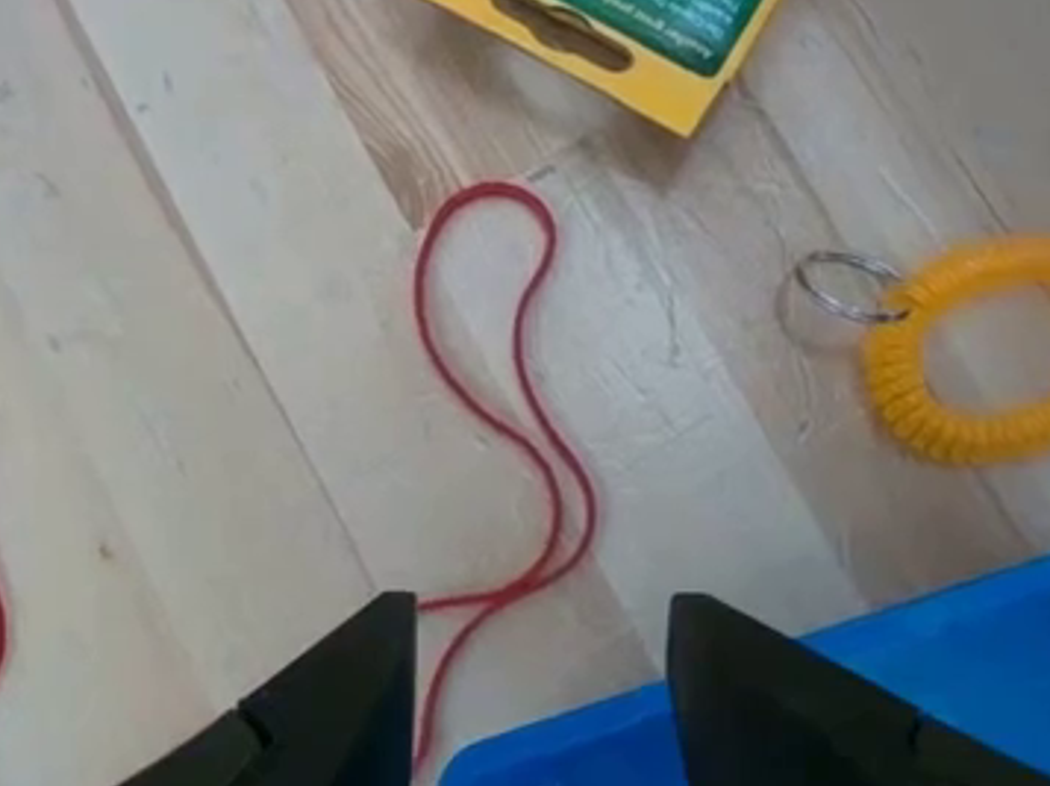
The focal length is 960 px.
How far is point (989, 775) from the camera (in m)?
0.064
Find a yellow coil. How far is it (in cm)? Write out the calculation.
Pixel: (960, 437)
Opposite edges: (1002, 239), (1002, 460)
Apparent size = 460 − 239 = 221 px
Real size ≈ 4.6 cm
Distance = focal length × real size ÷ apparent size = 960 × 4.6 ÷ 221 = 20.0 cm
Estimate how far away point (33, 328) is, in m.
0.216
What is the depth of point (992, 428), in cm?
19.4
